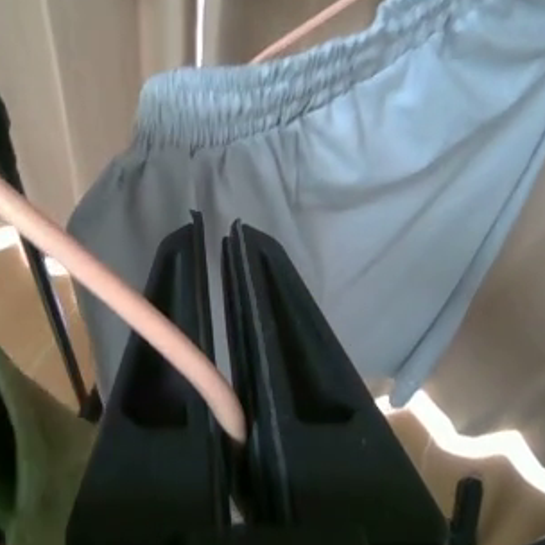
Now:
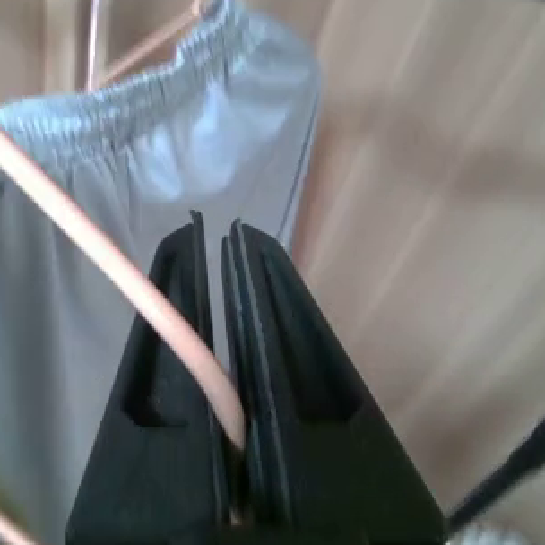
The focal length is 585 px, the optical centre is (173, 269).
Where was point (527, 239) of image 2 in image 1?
out of view
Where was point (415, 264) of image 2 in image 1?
out of view
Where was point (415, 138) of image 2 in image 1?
out of view
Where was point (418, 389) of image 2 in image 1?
out of view
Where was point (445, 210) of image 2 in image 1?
out of view
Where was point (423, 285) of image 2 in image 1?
out of view
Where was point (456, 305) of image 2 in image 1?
out of view
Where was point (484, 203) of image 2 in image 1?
out of view
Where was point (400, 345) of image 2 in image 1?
out of view
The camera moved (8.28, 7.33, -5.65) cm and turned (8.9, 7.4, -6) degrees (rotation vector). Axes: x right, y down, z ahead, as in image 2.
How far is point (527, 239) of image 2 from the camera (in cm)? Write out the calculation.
Same point in image 1: out of view, so can't triangulate
Depth ≈ 68.6 cm
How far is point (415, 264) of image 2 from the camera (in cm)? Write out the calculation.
Same point in image 1: out of view, so can't triangulate
Depth ≈ 78.2 cm
